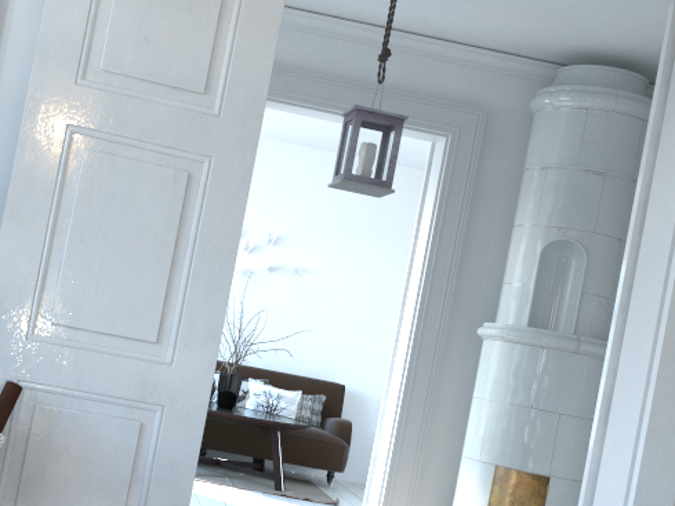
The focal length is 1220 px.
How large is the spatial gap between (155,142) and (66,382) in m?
0.71

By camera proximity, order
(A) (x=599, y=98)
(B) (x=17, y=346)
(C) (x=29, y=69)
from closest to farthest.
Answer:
(B) (x=17, y=346), (C) (x=29, y=69), (A) (x=599, y=98)

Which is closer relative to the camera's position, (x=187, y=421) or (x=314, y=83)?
(x=187, y=421)

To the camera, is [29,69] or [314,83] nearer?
[29,69]

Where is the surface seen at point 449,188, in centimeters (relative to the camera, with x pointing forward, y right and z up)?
(678, 60, 35)

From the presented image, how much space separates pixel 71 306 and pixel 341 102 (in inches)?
141

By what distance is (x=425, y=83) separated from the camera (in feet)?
22.5

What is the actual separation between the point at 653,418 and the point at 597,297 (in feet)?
8.93

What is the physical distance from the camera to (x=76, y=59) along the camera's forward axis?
3.35m

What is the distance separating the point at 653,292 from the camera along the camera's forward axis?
3.84 meters

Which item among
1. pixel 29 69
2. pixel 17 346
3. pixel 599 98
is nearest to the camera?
pixel 17 346

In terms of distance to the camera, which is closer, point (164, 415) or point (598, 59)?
point (164, 415)

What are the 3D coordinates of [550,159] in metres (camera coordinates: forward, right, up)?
(6.48, 1.08, 0.48)

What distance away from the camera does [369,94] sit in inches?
265

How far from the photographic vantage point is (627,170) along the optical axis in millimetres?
6429

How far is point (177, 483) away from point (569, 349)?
3238 mm

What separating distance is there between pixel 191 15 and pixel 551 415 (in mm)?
3454

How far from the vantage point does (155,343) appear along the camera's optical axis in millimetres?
3405

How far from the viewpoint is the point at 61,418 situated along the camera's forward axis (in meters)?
3.31

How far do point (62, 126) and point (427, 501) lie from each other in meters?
3.99

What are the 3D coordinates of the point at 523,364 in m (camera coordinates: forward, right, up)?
(6.27, 0.93, -0.57)

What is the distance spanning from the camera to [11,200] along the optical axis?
3277 mm

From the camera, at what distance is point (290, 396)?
1006cm
